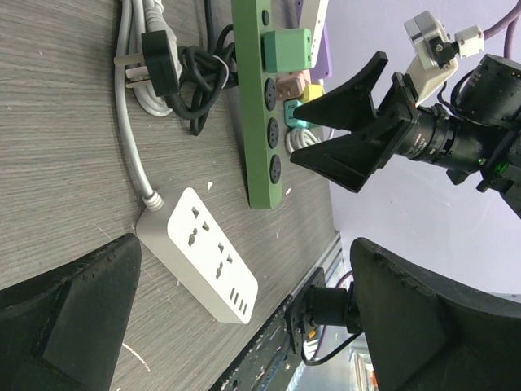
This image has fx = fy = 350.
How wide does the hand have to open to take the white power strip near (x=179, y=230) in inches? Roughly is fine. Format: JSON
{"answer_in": 2}
